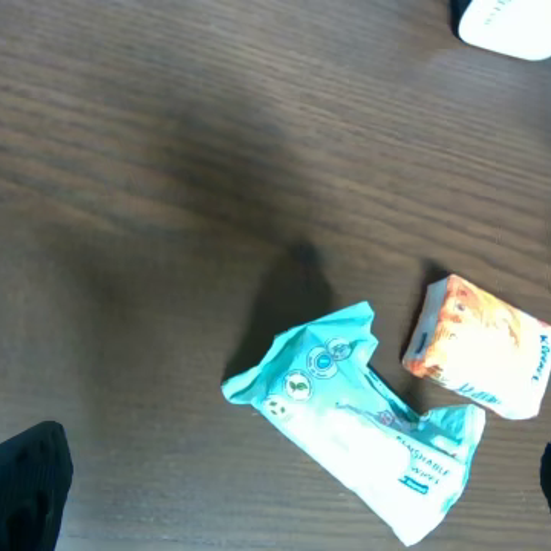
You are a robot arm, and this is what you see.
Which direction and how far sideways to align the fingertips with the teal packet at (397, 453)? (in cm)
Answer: For the teal packet at (397, 453): 4.0 cm to the right.
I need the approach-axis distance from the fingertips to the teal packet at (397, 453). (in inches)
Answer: 3.4 in in the pointing direction.
